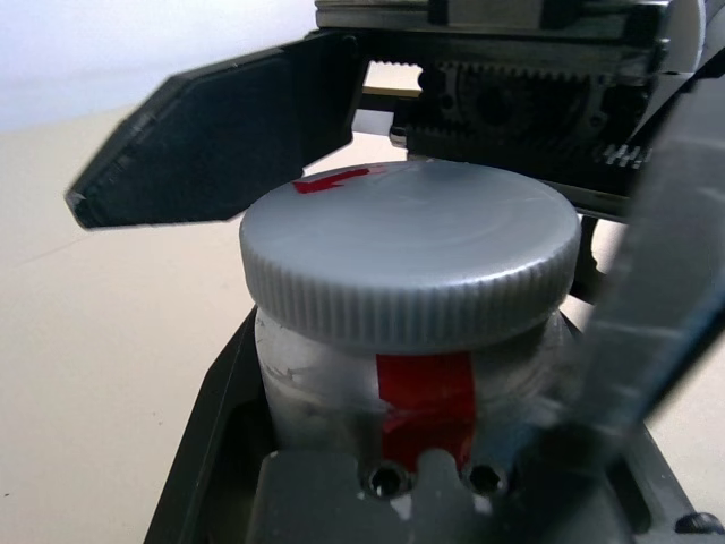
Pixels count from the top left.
Work out how far pixel (x=476, y=414) is from pixel (x=178, y=515). (in centimeters)

4.5 cm

Which is further off, pixel (x=181, y=172) or pixel (x=476, y=414)?

pixel (x=181, y=172)

Is pixel (x=476, y=275) more than 3.8 cm from where the picture was taken? (yes/no)

yes

Quick one: depth of pixel (x=178, y=515)? (in centimeters)

6.1 cm

Kindly provide the distance between pixel (x=181, y=172) and pixel (x=476, y=275). (in centimeters)

6.6 cm

